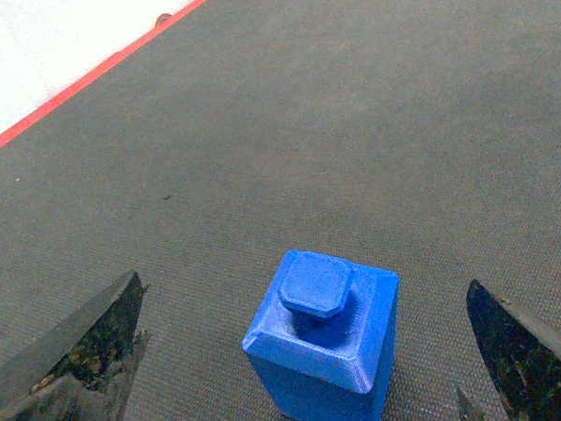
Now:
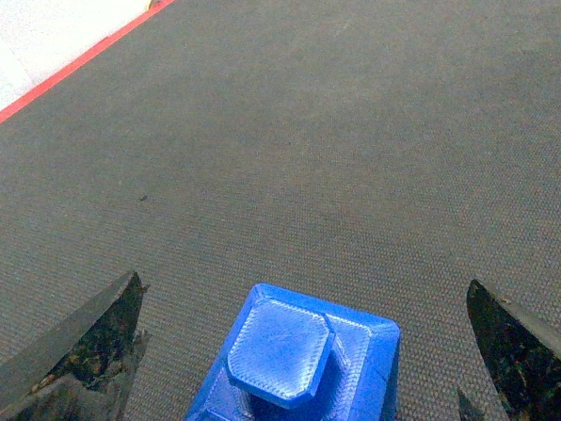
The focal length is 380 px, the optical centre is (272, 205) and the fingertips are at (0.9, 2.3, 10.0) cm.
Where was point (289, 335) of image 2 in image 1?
[322, 273]
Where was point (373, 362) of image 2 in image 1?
[379, 297]
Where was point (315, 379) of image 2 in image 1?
[343, 299]
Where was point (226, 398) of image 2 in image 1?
[275, 322]
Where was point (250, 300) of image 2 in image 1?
[290, 256]
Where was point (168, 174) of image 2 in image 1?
[187, 176]
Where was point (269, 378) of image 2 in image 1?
[311, 299]
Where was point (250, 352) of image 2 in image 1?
[296, 284]
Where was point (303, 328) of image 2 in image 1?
[331, 268]
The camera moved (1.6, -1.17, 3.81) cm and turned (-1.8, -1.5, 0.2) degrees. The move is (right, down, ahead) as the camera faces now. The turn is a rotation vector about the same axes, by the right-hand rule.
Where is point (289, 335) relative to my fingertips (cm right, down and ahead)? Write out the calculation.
In image 1: (322, 273)
Lens distortion: small
Corrected for the turn = (322, 273) rotated by (1.8, 1.5, -0.2) degrees = (332, 261)
Shift in y = 261 - 335 = -74 px
Pixels from centre = 261 - 205 = 56 px
Depth = (focal length * move down - pixels from centre * move ahead) / shift = (380 * (-1.17) - 56 * 3.81) / (-74) = (-444.6 - 213.36) / (-74) = -657.96 / (-74) = 8.9 cm
Right of the camera = (x - centre x) * depth / focal length = (289 - 272) * 8.9 / 380 = 0.4 cm
Down from the camera = (y - centre y) * depth / focal length = (335 - 205) * 8.9 / 380 = 3.0 cm
Offset = (right, down, depth) - fingertips = (0.4, 3.0, 8.9) - (0.9, 2.3, 10.0) = (-0.5, 0.7, -1.1) cm
Is that point where the fingertips would close? yes
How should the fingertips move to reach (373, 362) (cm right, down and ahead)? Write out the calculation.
In image 1: (379, 297)
Lens distortion: small
Corrected for the turn = (379, 297) rotated by (1.8, 1.5, -0.2) degrees = (389, 285)
Shift in y = 285 - 362 = -77 px
Pixels from centre = 285 - 205 = 80 px
Depth = (focal length * move down - pixels from centre * move ahead) / shift = (380 * (-1.17) - 80 * 3.81) / (-77) = (-444.6 - 304.8) / (-77) = -749.4 / (-77) = 9.7 cm
Right of the camera = (x - centre x) * depth / focal length = (373 - 272) * 9.7 / 380 = 2.6 cm
Down from the camera = (y - centre y) * depth / focal length = (362 - 205) * 9.7 / 380 = 4.0 cm
Offset = (right, down, depth) - fingertips = (2.6, 4.0, 9.7) - (0.9, 2.3, 10.0) = (1.7, 1.7, -0.3) cm
Is that point where the fingertips would close? maybe
